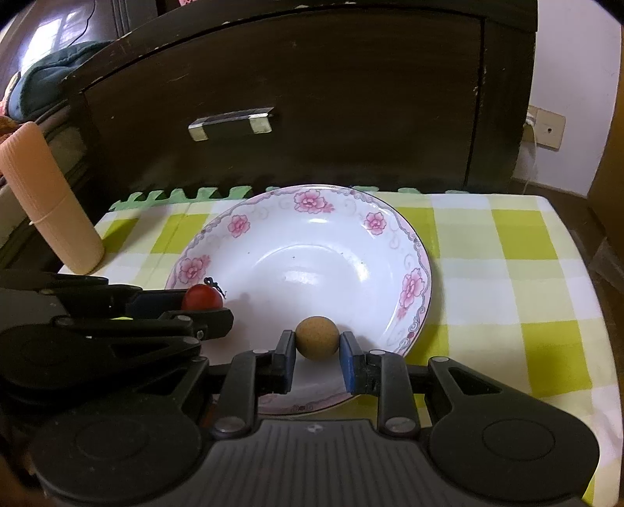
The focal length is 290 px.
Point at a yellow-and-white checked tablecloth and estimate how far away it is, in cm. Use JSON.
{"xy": [519, 250], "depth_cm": 19.9}
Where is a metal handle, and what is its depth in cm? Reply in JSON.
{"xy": [230, 122], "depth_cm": 24.1}
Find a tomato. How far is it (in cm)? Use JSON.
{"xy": [202, 297], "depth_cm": 17.4}
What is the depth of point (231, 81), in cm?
22.4
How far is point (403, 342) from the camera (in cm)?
14.5
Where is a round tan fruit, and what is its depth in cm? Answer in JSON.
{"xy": [317, 337], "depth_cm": 13.9}
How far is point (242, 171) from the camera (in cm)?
30.3
